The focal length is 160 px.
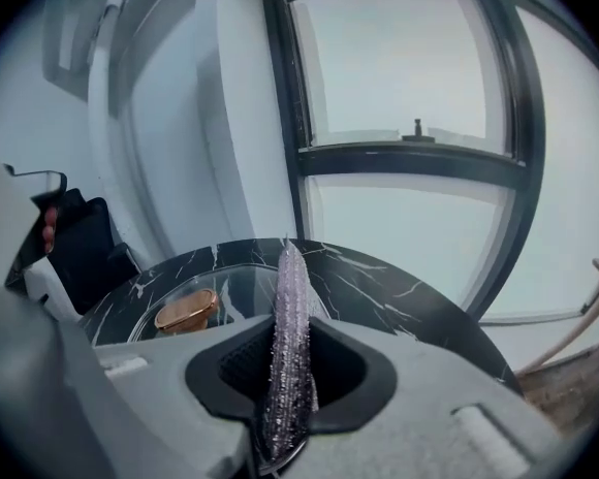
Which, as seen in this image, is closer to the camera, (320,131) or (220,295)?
(220,295)

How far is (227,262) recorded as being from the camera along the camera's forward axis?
32.9 centimetres

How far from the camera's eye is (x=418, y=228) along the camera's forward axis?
54.1 centimetres

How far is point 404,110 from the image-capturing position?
0.382 meters

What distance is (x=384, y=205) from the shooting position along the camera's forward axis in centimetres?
56.1

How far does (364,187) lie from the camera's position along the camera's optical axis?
1.839ft

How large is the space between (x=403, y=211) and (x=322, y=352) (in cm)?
63.0

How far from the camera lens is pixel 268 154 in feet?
1.419

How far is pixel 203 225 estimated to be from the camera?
549 mm

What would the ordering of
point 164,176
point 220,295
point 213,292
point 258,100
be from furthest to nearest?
1. point 164,176
2. point 258,100
3. point 220,295
4. point 213,292

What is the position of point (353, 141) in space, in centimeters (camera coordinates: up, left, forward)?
(36.4, -20.4, 50.9)

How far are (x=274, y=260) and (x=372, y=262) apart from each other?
191 millimetres

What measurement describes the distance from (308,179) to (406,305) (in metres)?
0.551

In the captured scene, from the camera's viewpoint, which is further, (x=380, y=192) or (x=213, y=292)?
(x=380, y=192)

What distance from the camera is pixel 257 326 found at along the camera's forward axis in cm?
8.2

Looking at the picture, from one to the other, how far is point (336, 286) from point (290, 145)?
0.496 m

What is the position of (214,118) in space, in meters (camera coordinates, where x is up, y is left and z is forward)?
(0.293, 0.204, 0.289)

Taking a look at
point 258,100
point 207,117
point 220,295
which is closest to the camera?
point 220,295

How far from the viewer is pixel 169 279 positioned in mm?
290

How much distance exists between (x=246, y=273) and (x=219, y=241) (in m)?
0.336

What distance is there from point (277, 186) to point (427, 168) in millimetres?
503

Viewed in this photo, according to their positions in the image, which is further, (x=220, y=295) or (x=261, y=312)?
(x=220, y=295)

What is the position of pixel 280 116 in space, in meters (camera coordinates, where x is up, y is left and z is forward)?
(0.431, 0.065, 0.455)
